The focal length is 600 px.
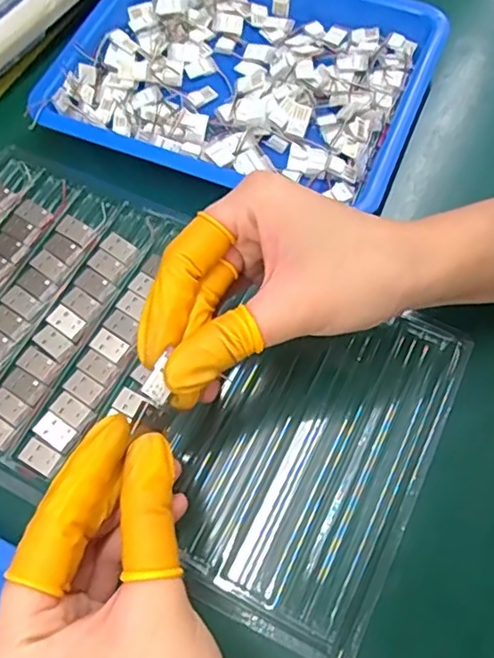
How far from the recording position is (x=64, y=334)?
31.1 centimetres

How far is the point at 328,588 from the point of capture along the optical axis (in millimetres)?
261

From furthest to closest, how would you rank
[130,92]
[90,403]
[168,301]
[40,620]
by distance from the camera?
[130,92]
[90,403]
[168,301]
[40,620]

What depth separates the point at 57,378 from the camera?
303 millimetres

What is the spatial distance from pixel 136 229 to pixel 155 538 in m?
0.188

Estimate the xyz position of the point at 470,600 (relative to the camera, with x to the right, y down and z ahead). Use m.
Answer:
(0.096, 0.117, 0.258)

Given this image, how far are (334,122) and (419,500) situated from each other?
0.221m

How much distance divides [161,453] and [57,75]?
24.8cm

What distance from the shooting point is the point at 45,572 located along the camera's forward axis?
0.615ft

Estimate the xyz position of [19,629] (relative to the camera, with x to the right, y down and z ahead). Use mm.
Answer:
(-66, 87, 180)

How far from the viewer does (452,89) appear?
0.370 metres

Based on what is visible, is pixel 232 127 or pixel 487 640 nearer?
pixel 487 640

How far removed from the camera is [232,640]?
0.259 m

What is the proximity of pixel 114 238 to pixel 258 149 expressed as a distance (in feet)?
0.325

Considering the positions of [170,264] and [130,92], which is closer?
[170,264]

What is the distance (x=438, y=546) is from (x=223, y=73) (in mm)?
302

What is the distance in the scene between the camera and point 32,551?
188mm

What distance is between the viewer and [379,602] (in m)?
0.261

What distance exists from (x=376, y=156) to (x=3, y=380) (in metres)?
0.237

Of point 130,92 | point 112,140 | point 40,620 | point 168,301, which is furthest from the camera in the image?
point 130,92

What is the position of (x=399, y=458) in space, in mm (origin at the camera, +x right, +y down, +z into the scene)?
(75, 63, 293)

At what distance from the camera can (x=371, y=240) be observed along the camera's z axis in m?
0.229

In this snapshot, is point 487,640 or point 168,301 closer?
point 168,301
